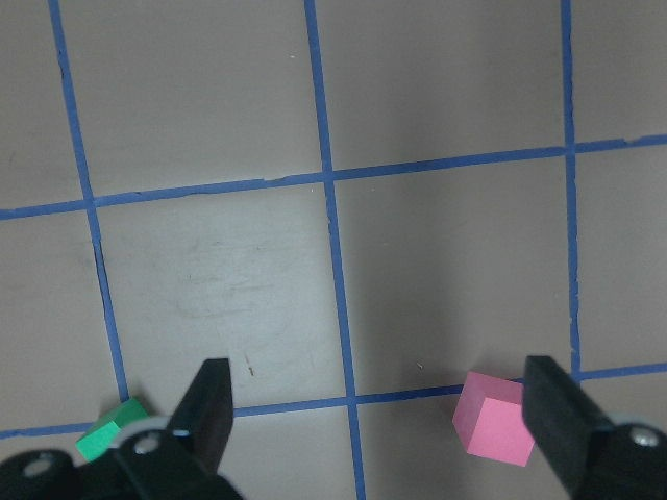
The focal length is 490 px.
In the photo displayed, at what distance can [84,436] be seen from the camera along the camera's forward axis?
472mm

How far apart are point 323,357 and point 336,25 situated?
0.327m

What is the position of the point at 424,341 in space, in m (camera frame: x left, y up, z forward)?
(-0.086, -0.096, 0.505)

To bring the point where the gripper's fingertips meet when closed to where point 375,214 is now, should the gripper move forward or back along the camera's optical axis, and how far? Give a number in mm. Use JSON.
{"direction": "forward", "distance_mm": 324}

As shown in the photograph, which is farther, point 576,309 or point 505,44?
point 576,309

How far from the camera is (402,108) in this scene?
0.468 m

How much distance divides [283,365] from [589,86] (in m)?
0.408

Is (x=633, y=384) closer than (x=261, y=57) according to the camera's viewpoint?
No

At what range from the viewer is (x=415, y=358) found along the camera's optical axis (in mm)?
508

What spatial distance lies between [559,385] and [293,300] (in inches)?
15.30

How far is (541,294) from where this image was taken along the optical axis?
0.498 m

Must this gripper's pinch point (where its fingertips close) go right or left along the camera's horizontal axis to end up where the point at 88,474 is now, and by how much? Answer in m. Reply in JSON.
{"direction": "left", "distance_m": 0.063}

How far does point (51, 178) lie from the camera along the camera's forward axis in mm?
474

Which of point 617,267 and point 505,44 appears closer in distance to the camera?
point 505,44

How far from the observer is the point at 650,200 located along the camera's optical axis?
1.590ft

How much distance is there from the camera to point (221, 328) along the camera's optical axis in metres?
0.500

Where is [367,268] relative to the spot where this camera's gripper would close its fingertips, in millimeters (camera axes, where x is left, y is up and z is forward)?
(-14, 18, 333)

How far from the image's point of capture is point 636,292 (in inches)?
19.67

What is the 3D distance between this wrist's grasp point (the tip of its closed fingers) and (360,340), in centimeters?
34.9

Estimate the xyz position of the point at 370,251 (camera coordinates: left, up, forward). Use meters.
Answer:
(-0.029, -0.003, 0.489)

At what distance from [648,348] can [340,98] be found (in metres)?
0.410

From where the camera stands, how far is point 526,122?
47.2cm

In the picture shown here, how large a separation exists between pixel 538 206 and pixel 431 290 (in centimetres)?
13.4

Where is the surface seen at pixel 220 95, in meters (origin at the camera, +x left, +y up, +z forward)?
(0.116, 0.146, 0.464)

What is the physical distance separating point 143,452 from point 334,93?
1.364 ft
